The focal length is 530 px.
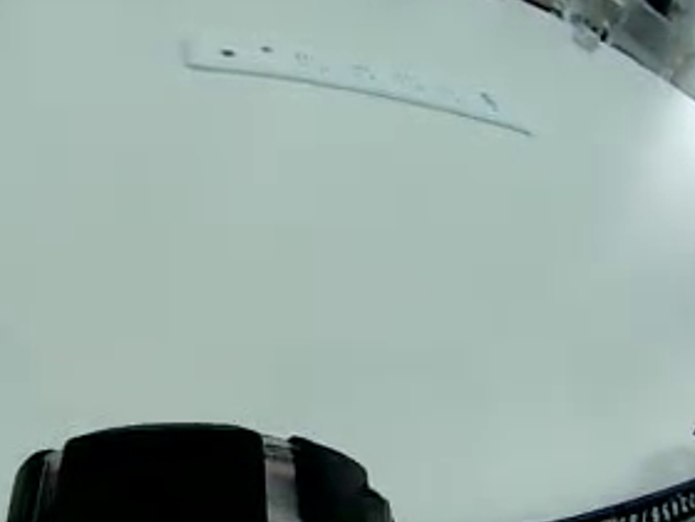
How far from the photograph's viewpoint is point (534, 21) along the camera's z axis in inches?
34.39

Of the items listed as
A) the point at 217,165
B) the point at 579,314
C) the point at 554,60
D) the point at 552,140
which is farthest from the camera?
the point at 554,60

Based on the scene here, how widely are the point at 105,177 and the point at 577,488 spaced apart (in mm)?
266

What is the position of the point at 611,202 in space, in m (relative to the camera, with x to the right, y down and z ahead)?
(0.238, -0.053, 0.421)

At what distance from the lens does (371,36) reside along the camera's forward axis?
1.561 ft

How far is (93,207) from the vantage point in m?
0.216

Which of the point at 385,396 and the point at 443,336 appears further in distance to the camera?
the point at 443,336

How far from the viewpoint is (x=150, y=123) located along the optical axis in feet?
0.893

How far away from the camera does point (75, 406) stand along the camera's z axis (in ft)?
0.507

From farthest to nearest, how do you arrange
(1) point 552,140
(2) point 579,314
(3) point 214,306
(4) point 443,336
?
(1) point 552,140
(2) point 579,314
(4) point 443,336
(3) point 214,306

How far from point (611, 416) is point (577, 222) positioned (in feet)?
0.531

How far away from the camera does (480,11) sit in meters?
0.740

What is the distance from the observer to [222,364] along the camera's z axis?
0.615 feet

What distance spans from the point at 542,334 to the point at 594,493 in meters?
0.088

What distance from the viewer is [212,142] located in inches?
10.88

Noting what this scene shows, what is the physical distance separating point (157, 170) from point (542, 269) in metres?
0.227

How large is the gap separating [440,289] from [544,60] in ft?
1.817

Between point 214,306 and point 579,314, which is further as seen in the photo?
point 579,314

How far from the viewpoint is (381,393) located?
0.205 m

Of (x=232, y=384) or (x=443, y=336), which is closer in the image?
(x=232, y=384)

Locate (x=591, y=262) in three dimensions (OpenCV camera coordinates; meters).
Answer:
(0.172, -0.002, 0.338)

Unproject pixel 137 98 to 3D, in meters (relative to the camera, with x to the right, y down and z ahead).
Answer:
(-0.120, -0.100, 0.286)

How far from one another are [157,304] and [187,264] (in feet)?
0.083
